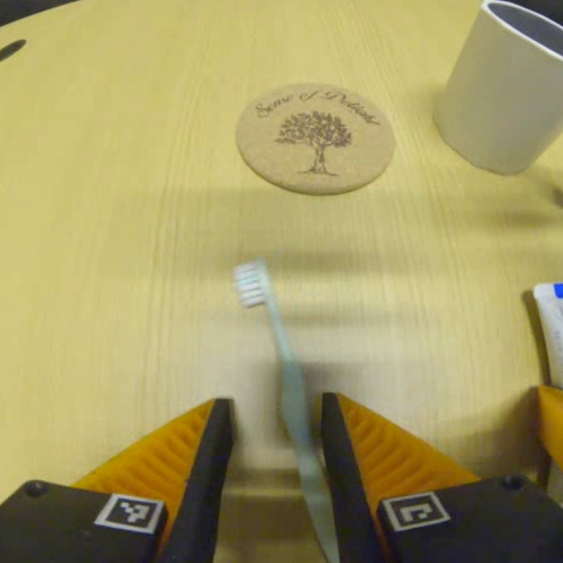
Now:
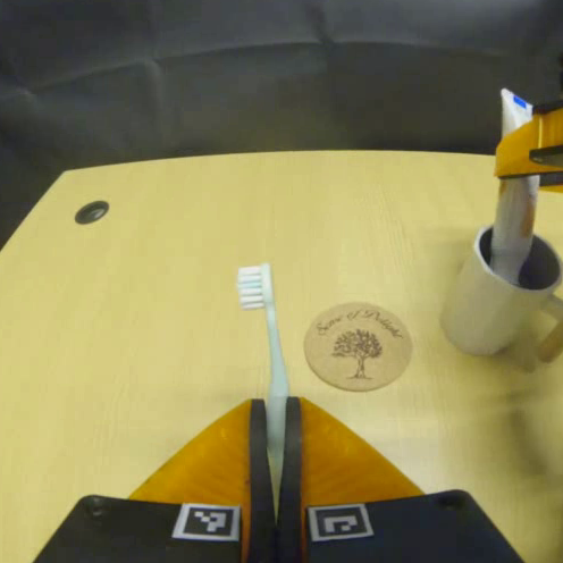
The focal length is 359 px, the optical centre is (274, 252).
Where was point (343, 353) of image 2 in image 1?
[292, 139]
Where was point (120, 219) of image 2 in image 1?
[35, 49]
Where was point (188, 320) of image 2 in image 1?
[86, 122]
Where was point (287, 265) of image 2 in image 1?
[222, 54]
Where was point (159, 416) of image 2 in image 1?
[31, 247]
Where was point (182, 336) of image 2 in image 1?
[74, 141]
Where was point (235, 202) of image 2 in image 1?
[167, 12]
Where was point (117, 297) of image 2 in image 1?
[11, 118]
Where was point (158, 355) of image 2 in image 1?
[42, 169]
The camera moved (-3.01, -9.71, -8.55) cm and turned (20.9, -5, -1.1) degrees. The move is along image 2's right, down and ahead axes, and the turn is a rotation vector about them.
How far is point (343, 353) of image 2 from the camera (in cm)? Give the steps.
Same point in image 1: (292, 139)
Lens distortion: too large to triangulate
Depth ≈ 29.6 cm
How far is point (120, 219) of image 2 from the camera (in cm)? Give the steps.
Same point in image 1: (35, 49)
Lens distortion: too large to triangulate
Depth ≈ 46.4 cm
